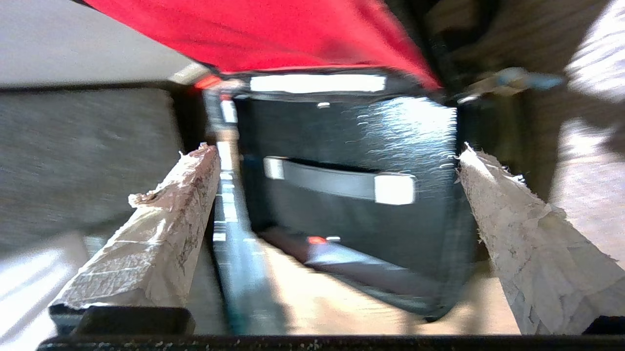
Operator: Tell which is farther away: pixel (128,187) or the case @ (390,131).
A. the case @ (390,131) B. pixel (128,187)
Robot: B
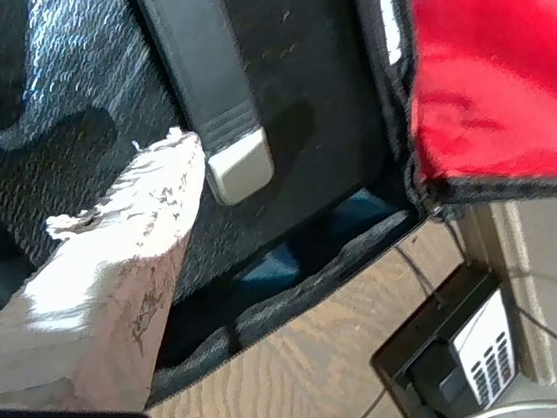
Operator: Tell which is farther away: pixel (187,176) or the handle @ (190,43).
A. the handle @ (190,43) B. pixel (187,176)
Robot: A
